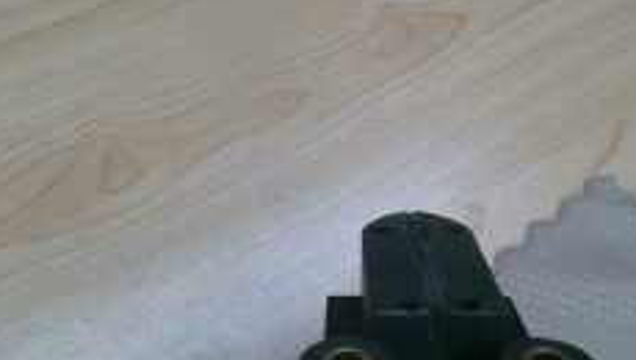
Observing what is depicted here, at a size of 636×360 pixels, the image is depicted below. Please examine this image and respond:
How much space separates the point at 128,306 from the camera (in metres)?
0.143

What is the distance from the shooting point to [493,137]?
184 millimetres

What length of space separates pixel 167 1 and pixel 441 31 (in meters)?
0.090

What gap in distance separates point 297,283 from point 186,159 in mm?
47

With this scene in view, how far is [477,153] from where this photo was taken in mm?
180

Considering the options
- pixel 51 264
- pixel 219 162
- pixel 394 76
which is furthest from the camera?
pixel 394 76

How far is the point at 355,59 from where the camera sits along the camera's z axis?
0.195m

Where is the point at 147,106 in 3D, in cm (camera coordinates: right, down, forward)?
(-4.8, -2.0, 17.6)

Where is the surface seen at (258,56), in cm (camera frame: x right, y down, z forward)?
(-1.8, -3.8, 19.1)

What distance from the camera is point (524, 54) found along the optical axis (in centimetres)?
20.6

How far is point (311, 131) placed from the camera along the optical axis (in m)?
0.177

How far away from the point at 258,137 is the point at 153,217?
3.8 centimetres

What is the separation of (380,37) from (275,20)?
3.5 centimetres

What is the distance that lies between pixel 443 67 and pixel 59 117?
0.117 meters

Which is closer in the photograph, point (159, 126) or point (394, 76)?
point (159, 126)

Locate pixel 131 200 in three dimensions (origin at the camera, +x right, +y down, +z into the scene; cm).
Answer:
(-4.8, 0.6, 15.9)

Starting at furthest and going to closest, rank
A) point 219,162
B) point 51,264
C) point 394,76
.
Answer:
1. point 394,76
2. point 219,162
3. point 51,264

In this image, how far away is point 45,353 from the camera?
0.135 meters

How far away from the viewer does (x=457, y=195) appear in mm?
171

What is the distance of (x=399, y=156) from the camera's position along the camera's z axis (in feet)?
0.577

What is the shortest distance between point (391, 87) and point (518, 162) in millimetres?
45

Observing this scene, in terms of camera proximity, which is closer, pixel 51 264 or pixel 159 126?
pixel 51 264
